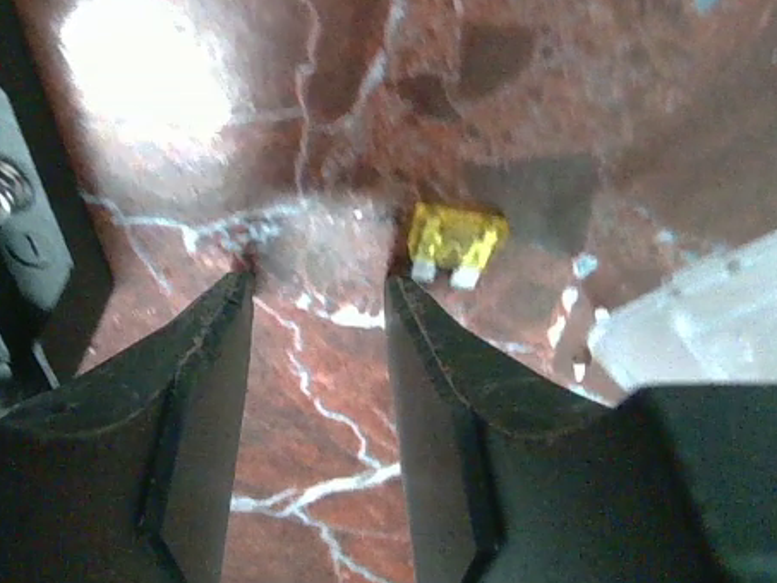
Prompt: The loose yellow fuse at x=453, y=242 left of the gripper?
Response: No

